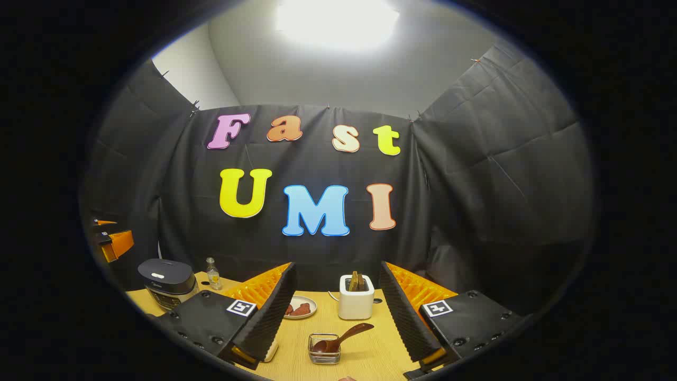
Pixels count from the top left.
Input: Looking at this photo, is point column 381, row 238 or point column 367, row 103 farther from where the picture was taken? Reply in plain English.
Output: It's point column 367, row 103.
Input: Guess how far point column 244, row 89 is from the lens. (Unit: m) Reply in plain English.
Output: 2.005 m, roughly.
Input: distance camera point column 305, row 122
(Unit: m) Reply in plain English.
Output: 1.033 m, roughly.
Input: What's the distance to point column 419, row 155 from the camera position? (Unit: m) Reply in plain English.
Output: I'd say 1.111 m.
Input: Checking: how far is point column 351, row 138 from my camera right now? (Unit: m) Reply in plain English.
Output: It's about 1.067 m away.
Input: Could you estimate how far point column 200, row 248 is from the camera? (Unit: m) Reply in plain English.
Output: About 0.720 m from the camera.
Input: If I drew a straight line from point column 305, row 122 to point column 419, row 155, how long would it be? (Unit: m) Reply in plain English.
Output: I get 0.846 m.
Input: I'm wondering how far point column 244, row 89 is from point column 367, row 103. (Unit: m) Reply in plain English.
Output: Roughly 2.172 m.
